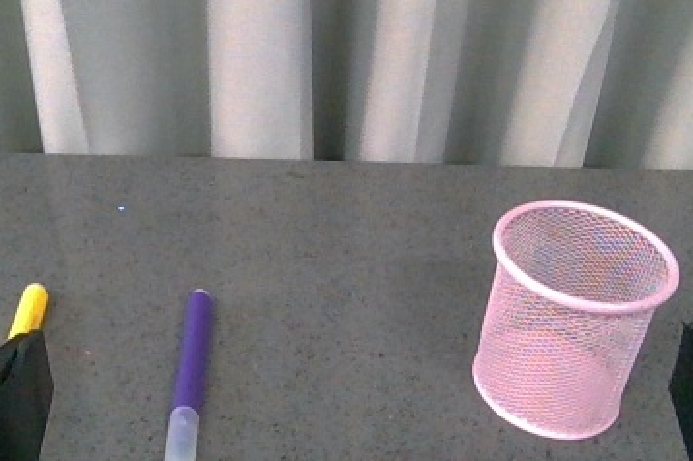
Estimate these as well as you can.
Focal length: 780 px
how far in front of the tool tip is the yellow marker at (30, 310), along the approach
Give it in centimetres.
29.4 centimetres
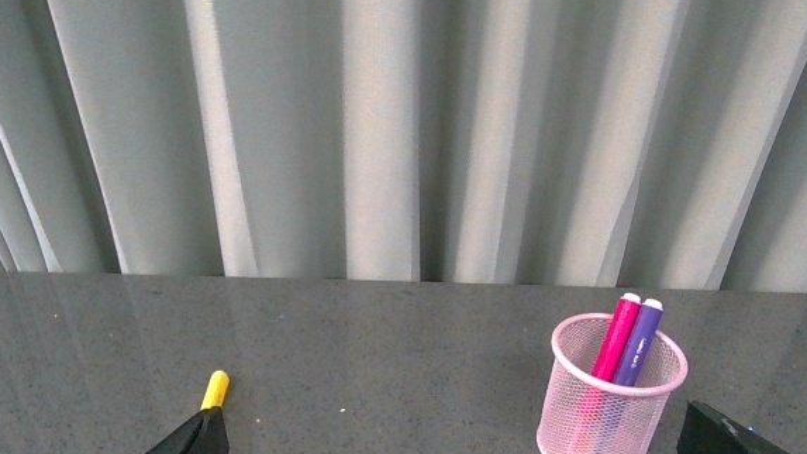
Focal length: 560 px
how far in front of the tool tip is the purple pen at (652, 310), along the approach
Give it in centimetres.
23.3 centimetres
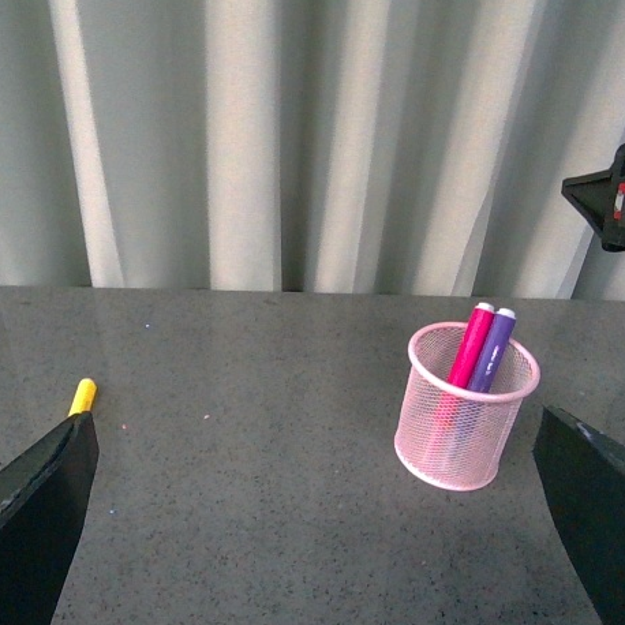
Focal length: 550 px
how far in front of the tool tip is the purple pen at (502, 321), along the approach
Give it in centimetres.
22.6 centimetres
